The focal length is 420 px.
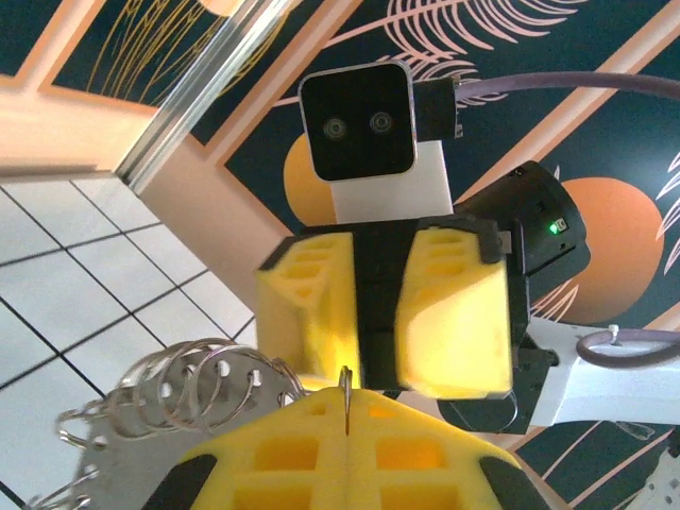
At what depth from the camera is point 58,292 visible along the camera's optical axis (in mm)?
406

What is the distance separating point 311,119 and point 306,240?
52mm

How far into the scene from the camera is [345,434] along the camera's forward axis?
0.071 meters

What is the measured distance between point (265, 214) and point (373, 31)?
1.068 ft

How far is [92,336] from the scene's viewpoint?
39.9 centimetres

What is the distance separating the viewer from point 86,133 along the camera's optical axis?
0.554 metres

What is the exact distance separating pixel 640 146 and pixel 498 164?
0.196 meters

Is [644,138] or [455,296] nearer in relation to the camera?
[455,296]

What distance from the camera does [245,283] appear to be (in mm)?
737

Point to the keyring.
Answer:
(181, 387)

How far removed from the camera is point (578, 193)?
62.6cm

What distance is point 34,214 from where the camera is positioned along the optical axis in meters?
0.455

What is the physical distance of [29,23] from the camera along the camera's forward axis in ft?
1.224

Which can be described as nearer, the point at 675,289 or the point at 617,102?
the point at 617,102

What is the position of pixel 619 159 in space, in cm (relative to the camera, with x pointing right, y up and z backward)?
(41.1, 14.2, -60.7)

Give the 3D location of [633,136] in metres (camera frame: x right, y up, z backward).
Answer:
(0.424, 0.173, -0.597)

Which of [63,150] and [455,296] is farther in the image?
[63,150]

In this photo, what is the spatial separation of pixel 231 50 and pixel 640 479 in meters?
0.966
